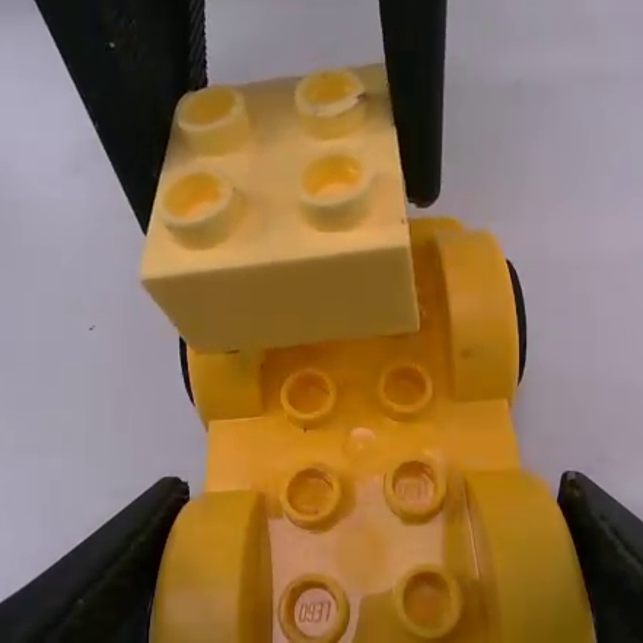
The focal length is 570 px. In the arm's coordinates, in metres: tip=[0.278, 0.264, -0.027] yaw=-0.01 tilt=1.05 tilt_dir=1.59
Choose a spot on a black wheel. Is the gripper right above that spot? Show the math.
Black wheel: at (521, 320)
Going straight down, the gripper lands at: (370, 509)
Gap right in the image ≈ 0.028 m
Gap up in the image ≈ 0.030 m
Image right, in the arm's axes = (cos(yaw), sin(yaw)) = (cos(-0.01), sin(-0.01)) = (1.000, -0.010)
Image up, in the arm's axes = (-sin(yaw), cos(yaw)) = (0.010, 1.000)
Move = gap right × image right + gap up × image up = 0.028 × (1.000, -0.010) + 0.030 × (0.010, 1.000) = (0.028, 0.030) m
Target = tip + move = (0.278, 0.264) + (0.028, 0.030) = (0.306, 0.294) m
Distance to move = √(0.028² + 0.030²) = 0.041 m
Lined up (within 0.02 m)? 0.041 ≥ 0.02, so no
